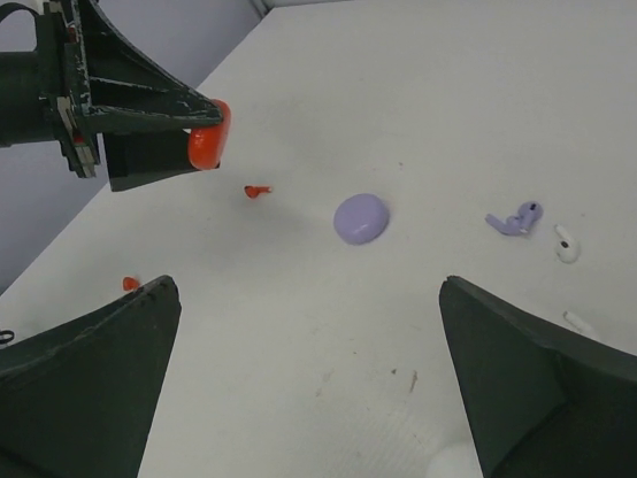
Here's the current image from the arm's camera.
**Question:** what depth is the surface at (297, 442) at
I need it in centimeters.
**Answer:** 32.3

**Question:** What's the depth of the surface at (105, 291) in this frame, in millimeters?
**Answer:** 542

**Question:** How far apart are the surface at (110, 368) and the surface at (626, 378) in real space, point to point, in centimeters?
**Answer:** 9.9

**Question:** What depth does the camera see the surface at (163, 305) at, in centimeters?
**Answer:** 13.4

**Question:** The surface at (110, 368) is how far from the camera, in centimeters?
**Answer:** 10.0

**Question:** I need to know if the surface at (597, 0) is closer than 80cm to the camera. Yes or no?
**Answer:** Yes

